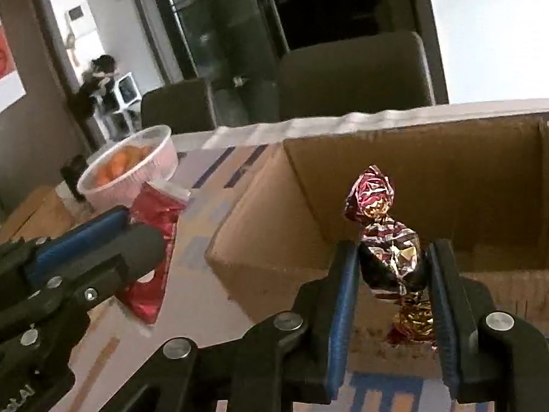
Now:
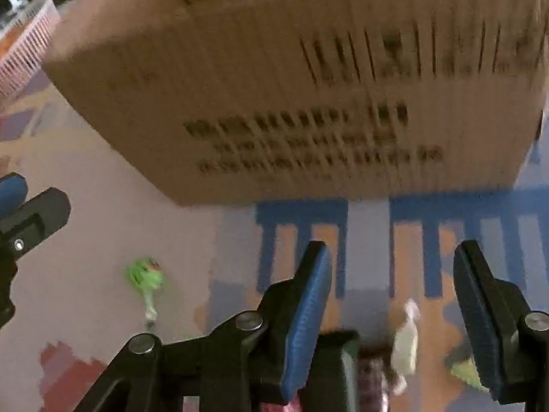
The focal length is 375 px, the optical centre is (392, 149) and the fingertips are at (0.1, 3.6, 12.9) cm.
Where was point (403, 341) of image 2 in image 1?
out of view
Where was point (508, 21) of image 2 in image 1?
[532, 299]
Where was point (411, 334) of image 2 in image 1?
out of view
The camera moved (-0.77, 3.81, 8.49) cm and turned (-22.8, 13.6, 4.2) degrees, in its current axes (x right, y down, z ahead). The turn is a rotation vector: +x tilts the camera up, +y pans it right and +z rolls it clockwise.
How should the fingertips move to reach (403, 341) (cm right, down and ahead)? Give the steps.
Match in image 1: out of view, so can't triangulate
Estimated depth ≈ 16.5 cm
Right of the camera ≈ 0.5 cm
Down from the camera ≈ 9.3 cm
From the fingertips = (right, down, depth) - fingertips = (0.5, 9.3, 16.5) - (0.1, 3.6, 12.9) = (0.4, 5.7, 3.6) cm
If I closed now, would that point be between the fingertips? no
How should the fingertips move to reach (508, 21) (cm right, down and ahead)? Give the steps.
Match in image 1: (532, 299)
Lens distortion: too large to triangulate
Estimated depth ≈ 11.0 cm
Right of the camera ≈ 3.7 cm
Down from the camera ≈ -4.1 cm
From the fingertips = (right, down, depth) - fingertips = (3.7, -4.1, 11.0) - (0.1, 3.6, 12.9) = (3.6, -7.7, -1.9) cm
If I closed now, would that point be between the fingertips? no
